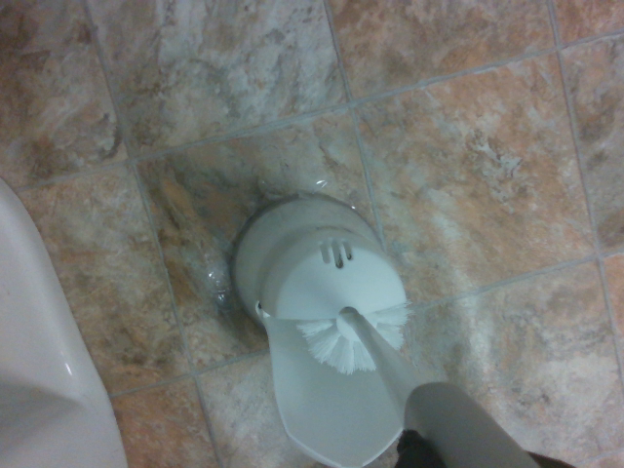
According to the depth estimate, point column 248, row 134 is 52.8 centimetres from the camera.
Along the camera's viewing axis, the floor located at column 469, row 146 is 54.9 centimetres out.
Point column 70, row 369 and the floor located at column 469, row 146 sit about 40.6 centimetres from each other.
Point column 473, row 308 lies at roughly 56.5 centimetres from the camera.
